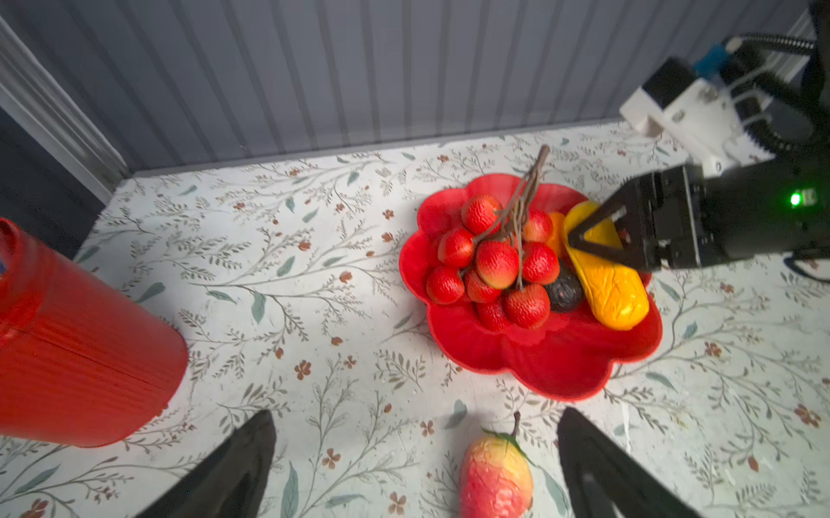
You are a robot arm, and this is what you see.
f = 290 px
> For the strawberry, is its width over 2 cm?
[A] No
[B] Yes
B
> Find the distance between the yellow squash and the camera.
[A] 12 cm
[B] 26 cm
B
> Distance of the strawberry from the lens?
[A] 6 cm
[B] 50 cm
[C] 25 cm
[D] 13 cm
C
> Length of the straight line joining the strawberry located at x=527, y=307 and the yellow squash located at x=615, y=287?
[A] 15 cm
[B] 44 cm
[C] 26 cm
[D] 9 cm
D
